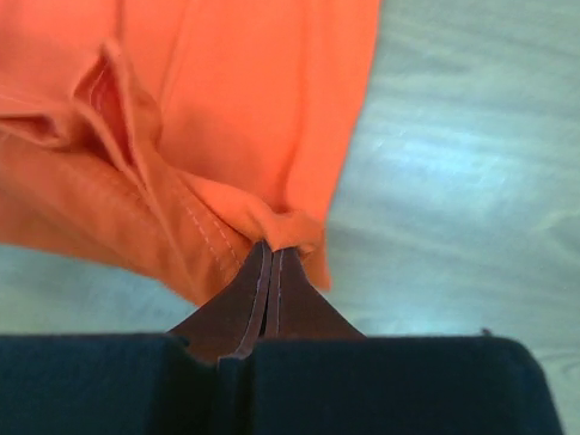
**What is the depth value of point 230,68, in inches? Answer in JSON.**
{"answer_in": 8.6}

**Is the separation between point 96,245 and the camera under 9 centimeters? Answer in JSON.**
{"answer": false}

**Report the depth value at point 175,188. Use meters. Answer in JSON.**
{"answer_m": 0.155}

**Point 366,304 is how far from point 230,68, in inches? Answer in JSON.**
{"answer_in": 5.2}

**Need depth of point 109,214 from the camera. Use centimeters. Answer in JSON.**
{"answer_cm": 16.4}

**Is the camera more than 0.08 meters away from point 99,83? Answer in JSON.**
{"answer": true}

